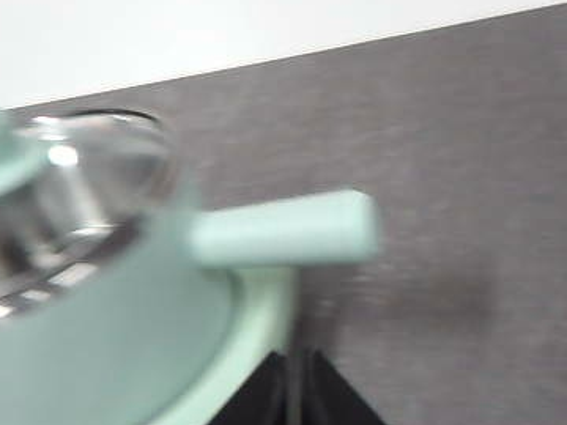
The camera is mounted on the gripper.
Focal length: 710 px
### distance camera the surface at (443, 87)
60.6 centimeters.

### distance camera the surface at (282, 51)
76.7 centimeters.

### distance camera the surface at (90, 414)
30.4 centimeters.

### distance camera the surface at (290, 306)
38.4 centimeters.

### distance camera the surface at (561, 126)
50.8 centimeters.

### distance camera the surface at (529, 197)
45.3 centimeters.

